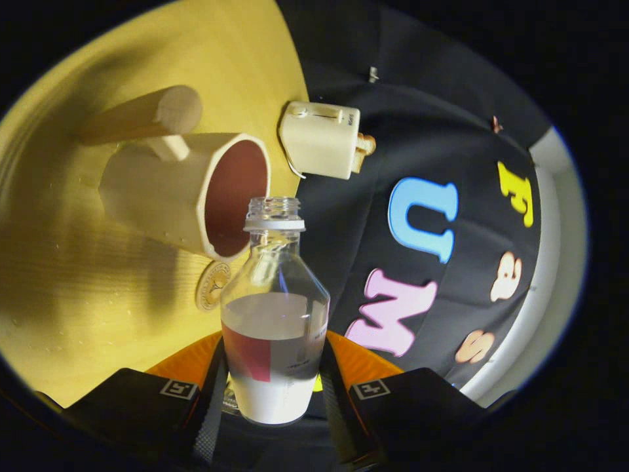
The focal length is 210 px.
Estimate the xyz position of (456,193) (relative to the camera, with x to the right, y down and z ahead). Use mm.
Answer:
(592, -200, 727)

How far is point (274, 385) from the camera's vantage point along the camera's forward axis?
0.296 ft

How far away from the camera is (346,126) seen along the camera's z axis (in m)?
0.374

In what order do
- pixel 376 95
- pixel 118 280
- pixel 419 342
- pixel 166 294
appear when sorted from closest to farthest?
pixel 118 280
pixel 166 294
pixel 419 342
pixel 376 95

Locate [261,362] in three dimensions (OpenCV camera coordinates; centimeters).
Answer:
(-2.4, 7.2, 8.7)

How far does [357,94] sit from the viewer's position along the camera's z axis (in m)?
0.808

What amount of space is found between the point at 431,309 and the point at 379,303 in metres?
0.225

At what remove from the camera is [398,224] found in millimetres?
725

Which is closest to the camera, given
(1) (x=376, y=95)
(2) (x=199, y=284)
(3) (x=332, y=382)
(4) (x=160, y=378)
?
(4) (x=160, y=378)

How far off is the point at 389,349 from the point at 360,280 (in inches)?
13.15

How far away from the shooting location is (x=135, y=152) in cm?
7.8

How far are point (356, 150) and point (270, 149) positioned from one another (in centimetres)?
19.2

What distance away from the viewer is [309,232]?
740 mm

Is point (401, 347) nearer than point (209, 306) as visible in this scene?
No

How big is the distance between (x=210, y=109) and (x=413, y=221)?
723 mm

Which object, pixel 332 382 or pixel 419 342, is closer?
pixel 332 382

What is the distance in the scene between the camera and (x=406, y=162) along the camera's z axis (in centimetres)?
75.3

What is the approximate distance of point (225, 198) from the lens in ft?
0.416

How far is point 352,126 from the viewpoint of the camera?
0.374 m

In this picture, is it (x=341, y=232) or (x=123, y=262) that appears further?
(x=341, y=232)

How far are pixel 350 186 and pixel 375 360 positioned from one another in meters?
0.723

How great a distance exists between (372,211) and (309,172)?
0.294 meters

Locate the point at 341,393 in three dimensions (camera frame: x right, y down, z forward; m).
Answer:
(0.015, 0.075, 0.067)
